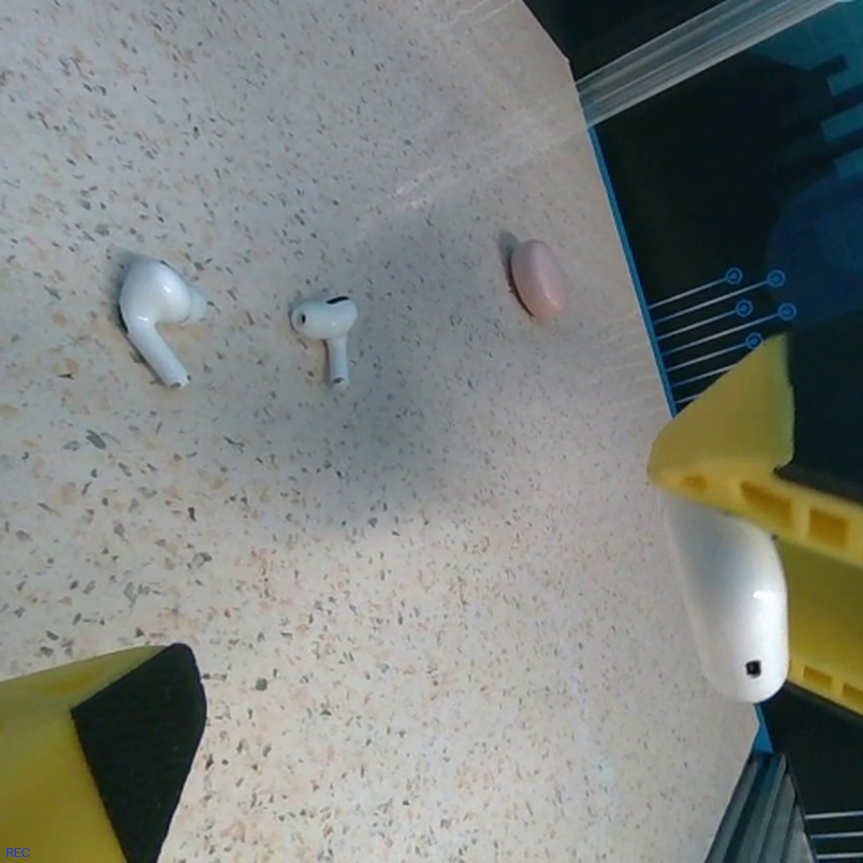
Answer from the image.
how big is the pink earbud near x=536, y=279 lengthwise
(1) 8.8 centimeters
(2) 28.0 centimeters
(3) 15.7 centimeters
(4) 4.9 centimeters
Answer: (4) 4.9 centimeters
